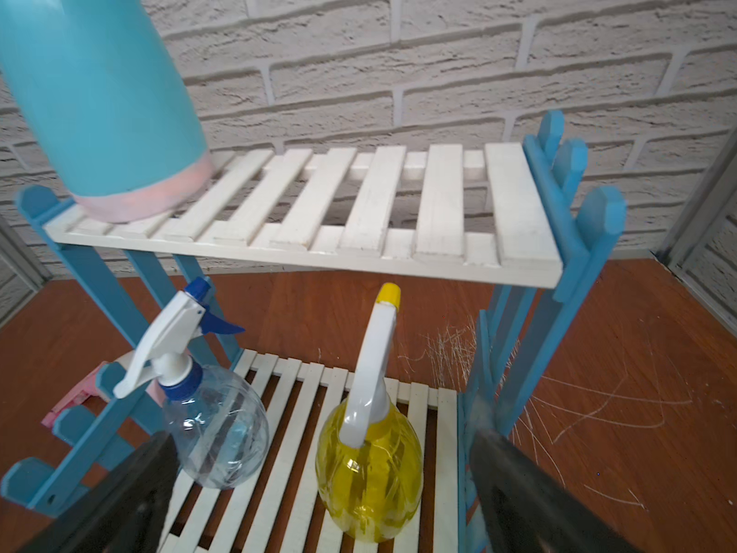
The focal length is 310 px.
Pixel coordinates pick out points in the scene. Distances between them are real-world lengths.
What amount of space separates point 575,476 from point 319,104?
0.487 meters

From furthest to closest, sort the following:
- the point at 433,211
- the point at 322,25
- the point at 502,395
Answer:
the point at 322,25 → the point at 502,395 → the point at 433,211

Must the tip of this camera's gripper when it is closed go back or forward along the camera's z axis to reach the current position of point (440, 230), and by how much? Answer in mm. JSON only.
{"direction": "forward", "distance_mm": 48}

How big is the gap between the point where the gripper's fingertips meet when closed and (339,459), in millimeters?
157

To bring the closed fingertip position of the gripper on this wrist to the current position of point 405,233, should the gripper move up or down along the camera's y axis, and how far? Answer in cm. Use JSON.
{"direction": "up", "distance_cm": 6.8}

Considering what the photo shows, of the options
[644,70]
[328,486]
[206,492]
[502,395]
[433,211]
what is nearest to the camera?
[433,211]

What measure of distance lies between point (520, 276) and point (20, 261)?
2.970 ft

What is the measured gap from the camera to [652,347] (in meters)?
0.426

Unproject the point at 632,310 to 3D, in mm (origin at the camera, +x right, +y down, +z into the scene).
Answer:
(346, 42, 469)

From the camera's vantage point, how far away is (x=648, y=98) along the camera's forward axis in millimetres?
446

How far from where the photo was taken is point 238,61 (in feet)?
1.268

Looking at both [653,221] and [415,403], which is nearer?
[415,403]

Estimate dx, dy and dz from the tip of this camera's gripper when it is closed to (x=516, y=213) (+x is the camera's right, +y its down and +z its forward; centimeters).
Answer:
(7.5, -7.5, 4.8)

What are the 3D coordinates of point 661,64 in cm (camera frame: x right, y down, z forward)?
(34.7, -23.8, 42.3)

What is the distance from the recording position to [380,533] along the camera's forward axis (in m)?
0.250

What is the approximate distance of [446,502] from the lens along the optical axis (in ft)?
0.983

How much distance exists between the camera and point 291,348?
446 mm

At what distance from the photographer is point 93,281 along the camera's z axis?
0.208 m

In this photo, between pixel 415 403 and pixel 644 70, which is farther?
pixel 644 70

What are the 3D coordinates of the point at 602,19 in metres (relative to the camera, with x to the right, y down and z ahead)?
(0.262, -0.274, 0.390)

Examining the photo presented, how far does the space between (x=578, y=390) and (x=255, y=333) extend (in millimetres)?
420

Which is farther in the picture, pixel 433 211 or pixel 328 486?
pixel 328 486

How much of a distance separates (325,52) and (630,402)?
20.26 inches

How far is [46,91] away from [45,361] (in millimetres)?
537

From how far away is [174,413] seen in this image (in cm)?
24.1

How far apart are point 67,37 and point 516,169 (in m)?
0.218

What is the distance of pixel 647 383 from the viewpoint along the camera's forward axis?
393mm
